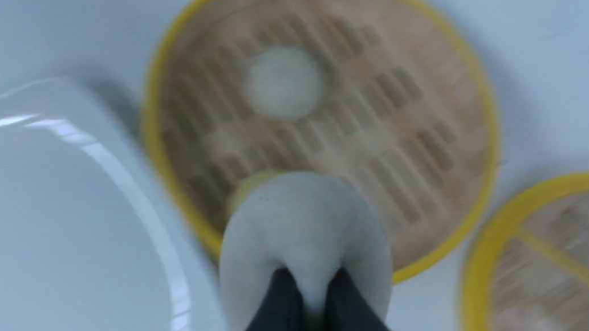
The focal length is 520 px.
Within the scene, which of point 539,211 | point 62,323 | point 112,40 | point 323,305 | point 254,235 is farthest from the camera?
point 112,40

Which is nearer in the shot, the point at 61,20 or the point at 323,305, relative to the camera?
the point at 323,305

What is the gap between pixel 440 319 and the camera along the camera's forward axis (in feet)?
1.180

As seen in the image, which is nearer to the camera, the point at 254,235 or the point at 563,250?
the point at 254,235

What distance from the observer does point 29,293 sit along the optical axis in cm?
34.0

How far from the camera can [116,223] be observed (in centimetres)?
35.3

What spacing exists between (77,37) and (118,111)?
0.068 metres

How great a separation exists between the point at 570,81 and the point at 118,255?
0.372 meters

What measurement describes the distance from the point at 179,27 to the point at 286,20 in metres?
0.080

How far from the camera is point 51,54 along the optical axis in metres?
0.388

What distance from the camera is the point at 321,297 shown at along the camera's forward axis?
10.3 centimetres

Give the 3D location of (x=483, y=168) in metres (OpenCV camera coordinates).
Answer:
(0.121, 0.002, 0.333)

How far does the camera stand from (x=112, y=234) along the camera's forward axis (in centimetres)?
35.1

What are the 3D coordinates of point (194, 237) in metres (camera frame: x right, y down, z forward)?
(-0.064, 0.046, 0.327)

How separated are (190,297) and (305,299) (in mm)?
250

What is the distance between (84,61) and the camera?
1.278 ft

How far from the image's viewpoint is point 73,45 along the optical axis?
392mm

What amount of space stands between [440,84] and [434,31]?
37mm

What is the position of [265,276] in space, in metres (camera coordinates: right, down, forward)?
(-0.007, 0.026, 0.120)

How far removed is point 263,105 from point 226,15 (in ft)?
0.226

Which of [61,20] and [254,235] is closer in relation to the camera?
[254,235]

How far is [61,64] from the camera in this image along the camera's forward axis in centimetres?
38.7

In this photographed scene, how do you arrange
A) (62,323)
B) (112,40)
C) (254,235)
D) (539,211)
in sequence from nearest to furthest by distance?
(254,235), (62,323), (539,211), (112,40)
